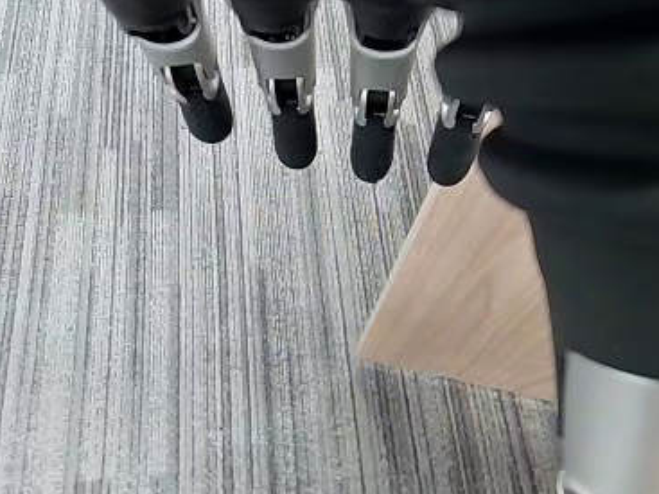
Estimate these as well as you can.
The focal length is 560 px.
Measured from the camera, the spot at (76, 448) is 54.8 centimeters away.
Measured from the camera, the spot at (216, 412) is 58.0 centimeters away.
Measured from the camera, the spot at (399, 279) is 42.9 centimeters away.
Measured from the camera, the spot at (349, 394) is 60.4 centimeters away.
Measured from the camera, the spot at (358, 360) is 62.7 centimeters away.
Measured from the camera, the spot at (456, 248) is 37.9 centimeters away.
